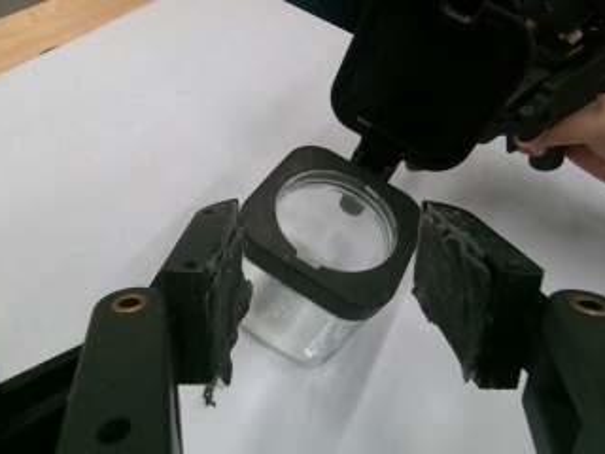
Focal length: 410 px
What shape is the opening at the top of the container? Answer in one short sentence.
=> The opening is round.
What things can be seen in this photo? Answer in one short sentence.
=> A clear container with a flipped-open black lid, two dark gripper jaws, part of a person's hand and a white surface with a wooden edge are in view.
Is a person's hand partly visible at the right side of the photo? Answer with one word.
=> Yes
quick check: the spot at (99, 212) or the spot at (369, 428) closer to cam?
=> the spot at (369, 428)
